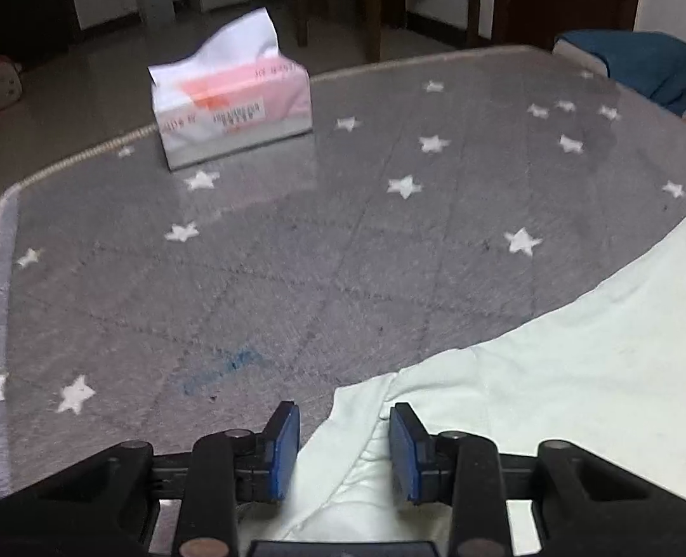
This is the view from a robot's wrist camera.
<question>Point (513, 465) — depth? (Unit: mm)</question>
<answer>85</answer>
<question>Depth-wise, point (301, 361) or point (75, 205): which comes first?</question>
<answer>point (301, 361)</answer>
<question>Answer this for the image: the shirt at pixel (628, 368) closer to the camera than point (45, 65)?</question>
<answer>Yep.</answer>
<question>What's the camera's distance to the table at pixel (279, 254)? (Unit: mm)</question>
<answer>272</answer>
<question>Has point (98, 422) got more than 100 mm of space between it and the camera?</question>
<answer>Yep.</answer>
